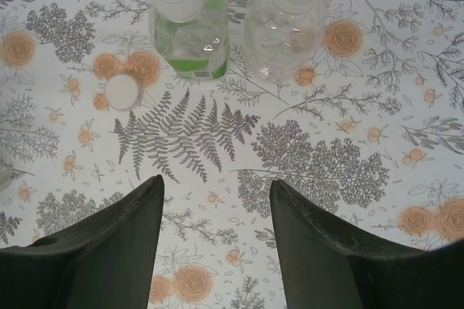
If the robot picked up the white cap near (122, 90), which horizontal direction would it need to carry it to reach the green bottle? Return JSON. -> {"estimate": "right"}
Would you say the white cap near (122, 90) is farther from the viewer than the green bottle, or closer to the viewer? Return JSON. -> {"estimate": "farther"}
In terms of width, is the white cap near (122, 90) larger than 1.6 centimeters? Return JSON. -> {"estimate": true}
